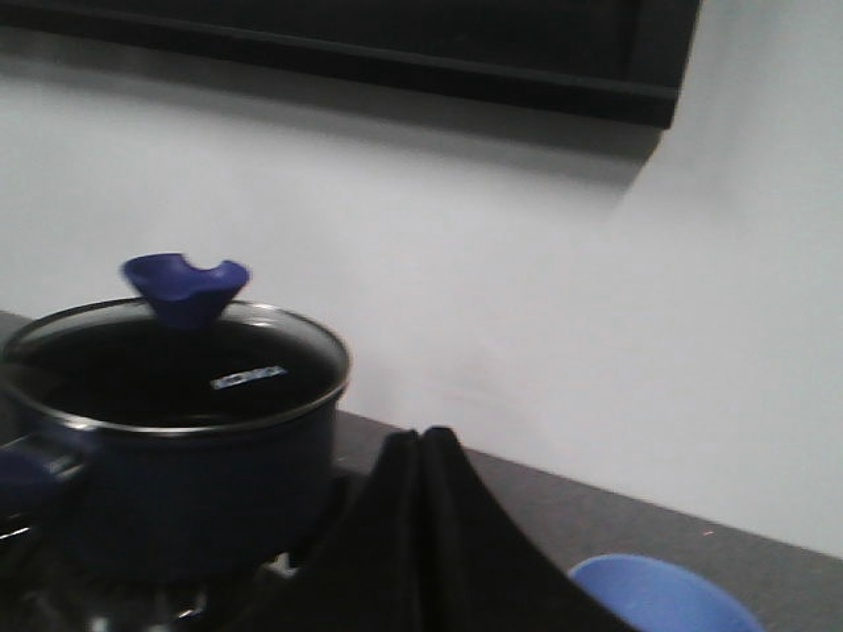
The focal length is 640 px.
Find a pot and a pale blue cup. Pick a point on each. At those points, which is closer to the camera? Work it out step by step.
Pot: at (167, 460), depth: about 27.1 cm
Pale blue cup: at (656, 595), depth: about 31.2 cm
Comparison: 27.1 < 31.2
Closer to the camera: pot
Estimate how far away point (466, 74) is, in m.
0.466
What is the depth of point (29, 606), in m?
0.337
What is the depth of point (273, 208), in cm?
60.7
